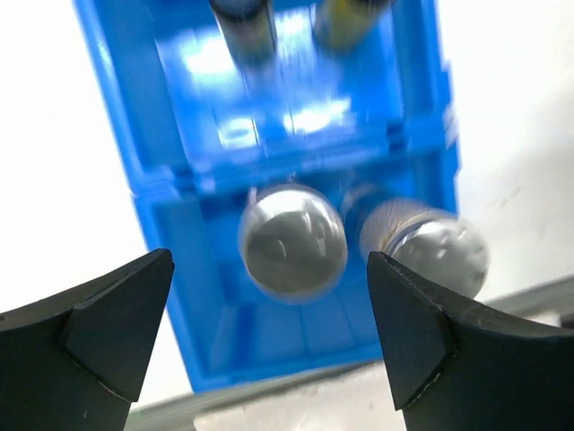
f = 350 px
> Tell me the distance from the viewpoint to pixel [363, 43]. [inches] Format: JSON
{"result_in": 12.2}
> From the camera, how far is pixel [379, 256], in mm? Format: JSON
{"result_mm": 134}
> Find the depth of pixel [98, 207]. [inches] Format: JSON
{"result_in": 13.4}
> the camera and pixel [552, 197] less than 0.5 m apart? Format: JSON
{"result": true}
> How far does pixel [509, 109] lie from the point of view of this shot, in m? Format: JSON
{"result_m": 0.330}
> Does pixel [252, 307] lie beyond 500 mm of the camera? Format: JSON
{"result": false}
